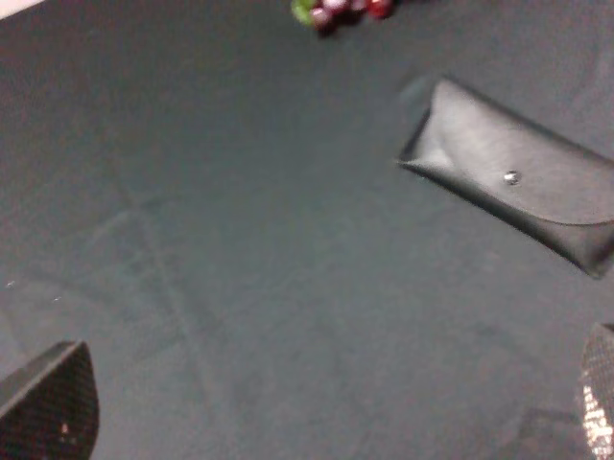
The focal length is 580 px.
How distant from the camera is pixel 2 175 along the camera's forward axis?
1.561 feet

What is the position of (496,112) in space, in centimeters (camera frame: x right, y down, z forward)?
(12.9, -8.5, 41.0)

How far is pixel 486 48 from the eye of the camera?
47.3 centimetres

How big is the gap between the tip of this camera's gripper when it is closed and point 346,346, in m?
0.282

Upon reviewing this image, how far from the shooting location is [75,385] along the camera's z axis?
0.098 meters

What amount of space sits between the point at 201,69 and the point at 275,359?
25.3 cm

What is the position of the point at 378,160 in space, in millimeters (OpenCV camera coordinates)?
(51, -56, 448)

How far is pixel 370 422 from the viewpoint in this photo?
38.3 cm

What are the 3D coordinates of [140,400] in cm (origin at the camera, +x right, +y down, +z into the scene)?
(-3.2, 3.1, 10.9)

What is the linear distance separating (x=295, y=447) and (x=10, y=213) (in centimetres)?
28.7

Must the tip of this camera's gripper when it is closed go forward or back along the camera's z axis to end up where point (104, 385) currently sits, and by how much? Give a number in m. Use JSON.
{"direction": "back", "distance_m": 0.026}

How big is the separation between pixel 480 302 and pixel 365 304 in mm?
79

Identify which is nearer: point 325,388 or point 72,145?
point 325,388

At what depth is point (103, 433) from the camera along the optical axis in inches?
3.64

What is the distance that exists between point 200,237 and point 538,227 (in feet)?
0.793

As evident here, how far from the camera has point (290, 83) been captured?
1.575ft

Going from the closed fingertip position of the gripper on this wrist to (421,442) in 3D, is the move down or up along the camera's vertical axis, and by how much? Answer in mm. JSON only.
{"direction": "down", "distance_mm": 104}

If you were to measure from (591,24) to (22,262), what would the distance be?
0.485 meters

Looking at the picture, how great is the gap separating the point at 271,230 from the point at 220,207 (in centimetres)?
4.6

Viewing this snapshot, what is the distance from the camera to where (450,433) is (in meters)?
0.376

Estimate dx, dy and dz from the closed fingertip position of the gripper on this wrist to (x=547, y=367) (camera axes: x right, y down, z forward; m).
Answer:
(0.040, -0.005, -0.015)

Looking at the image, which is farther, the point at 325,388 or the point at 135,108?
the point at 135,108

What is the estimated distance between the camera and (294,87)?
1.571ft

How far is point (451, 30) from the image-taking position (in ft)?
1.585

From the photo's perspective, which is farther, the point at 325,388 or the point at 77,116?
the point at 77,116
